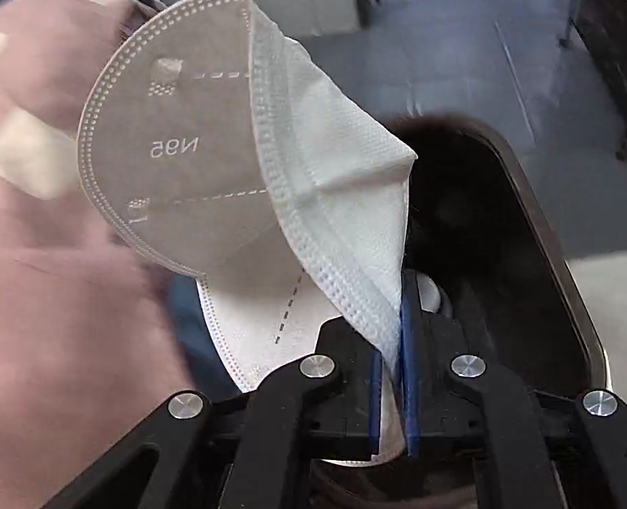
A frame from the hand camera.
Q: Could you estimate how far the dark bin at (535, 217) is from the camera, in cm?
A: Somewhere near 27 cm.
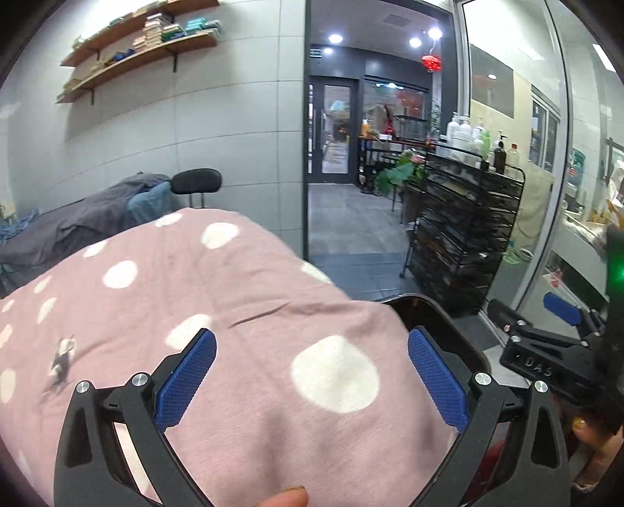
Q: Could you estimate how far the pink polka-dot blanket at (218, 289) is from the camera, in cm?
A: Somewhere near 30 cm.
